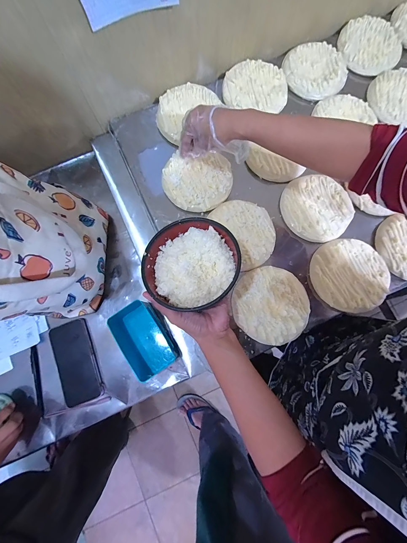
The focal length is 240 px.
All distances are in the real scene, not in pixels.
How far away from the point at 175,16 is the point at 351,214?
0.491 meters

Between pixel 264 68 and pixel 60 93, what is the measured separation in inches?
17.58

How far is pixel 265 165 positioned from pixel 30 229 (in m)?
0.454

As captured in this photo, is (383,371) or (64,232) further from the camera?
(64,232)

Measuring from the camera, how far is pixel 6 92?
1.411 ft

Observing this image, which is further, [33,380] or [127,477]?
[127,477]

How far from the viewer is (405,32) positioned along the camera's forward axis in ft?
1.846

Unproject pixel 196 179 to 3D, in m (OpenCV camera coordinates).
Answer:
(-0.015, -0.191, 0.493)

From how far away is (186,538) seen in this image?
1.072 meters

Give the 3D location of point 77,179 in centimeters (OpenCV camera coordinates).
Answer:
(-31.4, -23.0, 59.2)

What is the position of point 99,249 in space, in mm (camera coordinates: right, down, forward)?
(-220, -46, 500)

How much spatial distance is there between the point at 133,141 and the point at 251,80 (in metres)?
0.300

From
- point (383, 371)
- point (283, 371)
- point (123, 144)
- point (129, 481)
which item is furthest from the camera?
point (129, 481)

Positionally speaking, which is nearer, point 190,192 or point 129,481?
point 190,192

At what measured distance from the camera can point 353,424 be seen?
23.2 cm

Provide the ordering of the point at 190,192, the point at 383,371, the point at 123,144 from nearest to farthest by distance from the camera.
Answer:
the point at 383,371
the point at 190,192
the point at 123,144

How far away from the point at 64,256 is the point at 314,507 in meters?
0.470

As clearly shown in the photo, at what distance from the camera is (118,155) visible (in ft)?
1.851

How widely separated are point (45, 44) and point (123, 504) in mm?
1593

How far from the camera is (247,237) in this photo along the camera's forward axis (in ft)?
1.548

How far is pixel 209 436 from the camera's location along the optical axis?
904 mm

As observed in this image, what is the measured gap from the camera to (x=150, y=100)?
544mm

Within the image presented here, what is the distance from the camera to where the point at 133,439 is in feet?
3.718
